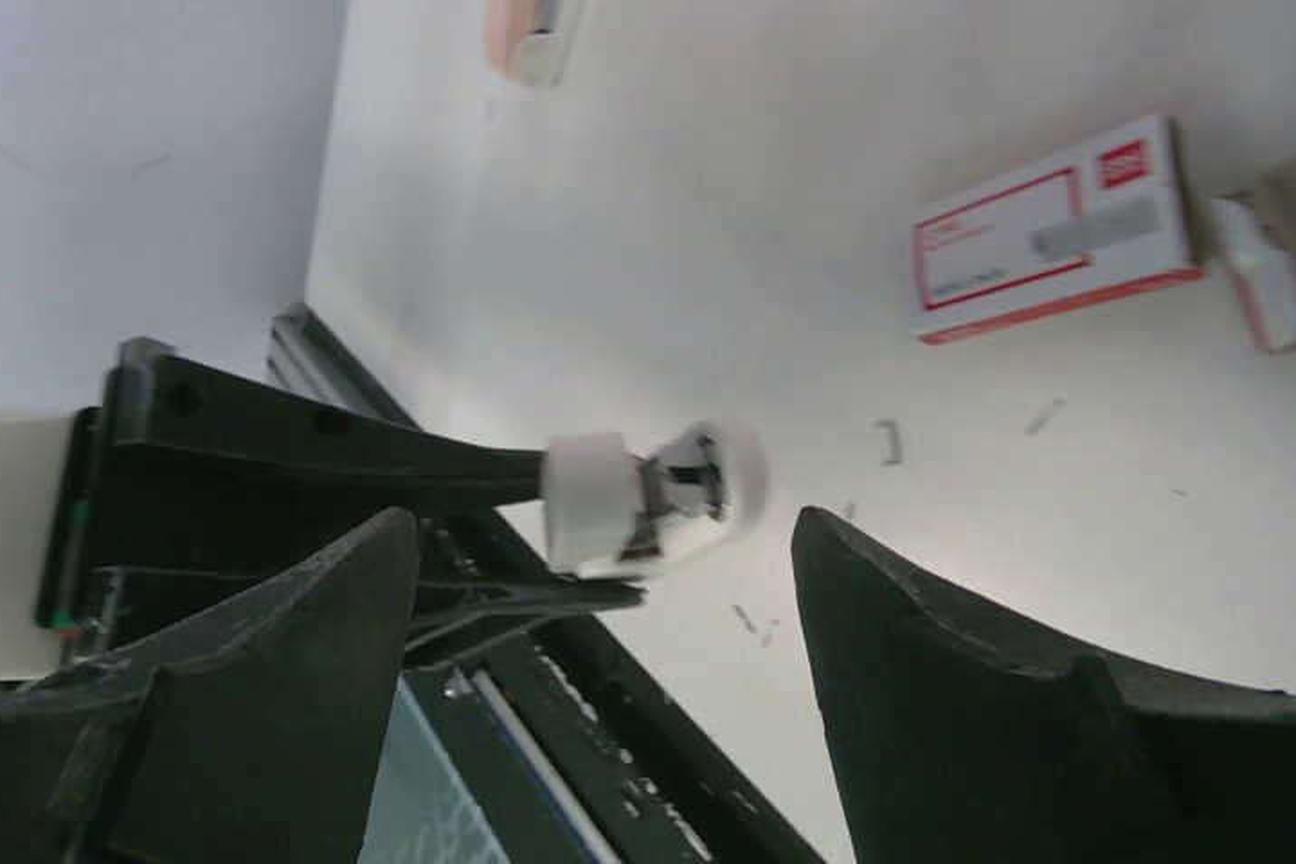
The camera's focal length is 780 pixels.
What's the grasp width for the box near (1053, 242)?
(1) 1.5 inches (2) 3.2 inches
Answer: (1) 1.5 inches
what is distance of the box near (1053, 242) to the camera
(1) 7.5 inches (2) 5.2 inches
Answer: (1) 7.5 inches
